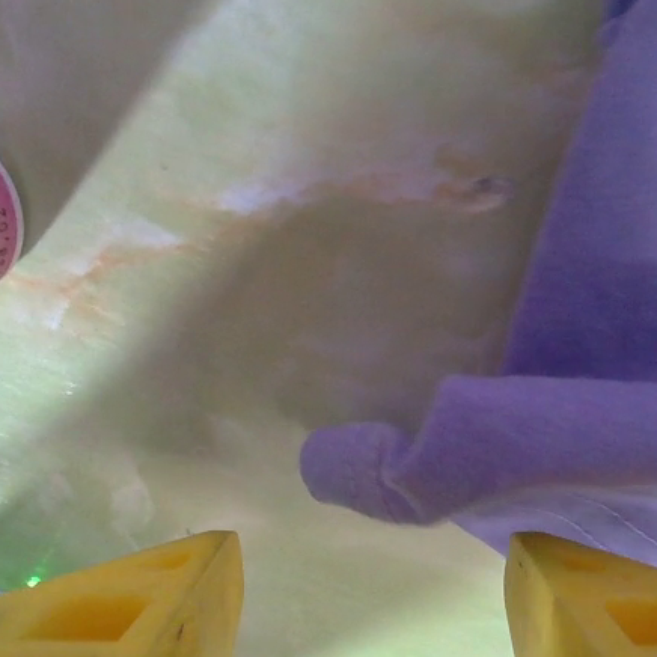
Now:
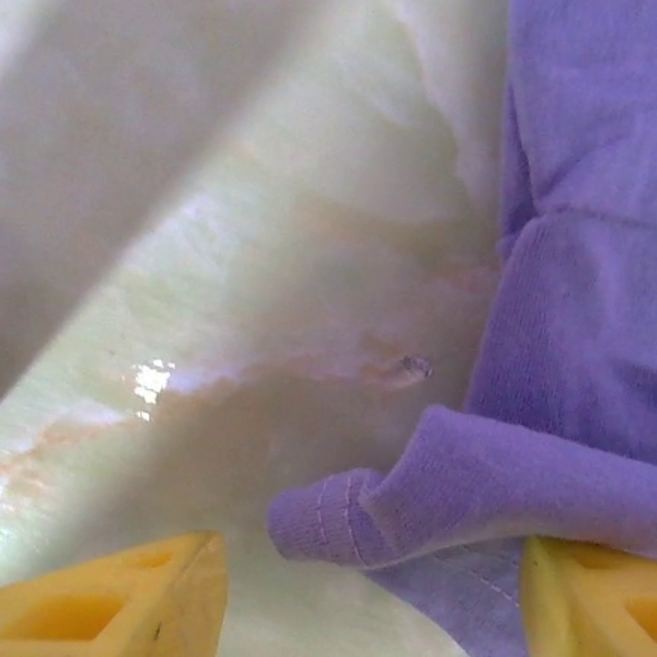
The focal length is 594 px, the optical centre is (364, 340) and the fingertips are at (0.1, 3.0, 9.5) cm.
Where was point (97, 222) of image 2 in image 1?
[143, 11]
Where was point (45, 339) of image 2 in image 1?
[96, 151]
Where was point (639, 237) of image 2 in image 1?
out of view
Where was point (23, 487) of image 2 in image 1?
[83, 312]
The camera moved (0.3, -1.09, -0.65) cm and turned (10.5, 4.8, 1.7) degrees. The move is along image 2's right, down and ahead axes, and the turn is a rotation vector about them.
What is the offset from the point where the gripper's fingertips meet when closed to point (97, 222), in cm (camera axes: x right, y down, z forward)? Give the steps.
Same point in image 1: (143, 11)
Lens distortion: small
Without the rotation = (143, 11) rotated by (-10.5, -4.8, -1.7) degrees = (97, 140)
Parallax in y = 140 - 222 = -82 px
Pixels from centre = 140 - 340 = -200 px
Depth = (focal length × move down - pixels from centre × move ahead) / parallax = (594 × (-1.09) - (-200) × (-0.65)) / (-82) = (-647.46 - 130) / (-82) = -777.46 / (-82) = 9.5 cm
Right of the camera = (x - centre x) × depth / focal length = (97 - 364) × 9.5 / 594 = -4.3 cm
Down from the camera = (y - centre y) × depth / focal length = (222 - 340) × 9.5 / 594 = -1.9 cm
From the fingertips = (right, down, depth) - fingertips = (-4.3, -1.9, 9.5) - (0.1, 3.0, 9.5) = (-4.4, -4.9, 0.0) cm
Between the fingers? no
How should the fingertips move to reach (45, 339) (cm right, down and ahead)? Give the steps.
Same point in image 1: (96, 151)
Lens distortion: small
Without the rotation = (96, 151) rotated by (-10.5, -4.8, -1.7) degrees = (42, 269)
Parallax in y = 269 - 339 = -70 px
Pixels from centre = 269 - 340 = -71 px
Depth = (focal length × move down - pixels from centre × move ahead) / parallax = (594 × (-1.09) - (-71) × (-0.65)) / (-70) = (-647.46 - 46.15) / (-70) = -693.61 / (-70) = 9.9 cm
Right of the camera = (x - centre x) × depth / focal length = (45 - 364) × 9.9 / 594 = -5.3 cm
Down from the camera = (y - centre y) × depth / focal length = (339 - 340) × 9.9 / 594 = 0.0 cm
From the fingertips = (right, down, depth) - fingertips = (-5.3, 0.0, 9.9) - (0.1, 3.0, 9.5) = (-5.4, -3.0, 0.4) cm
Between the fingers? no
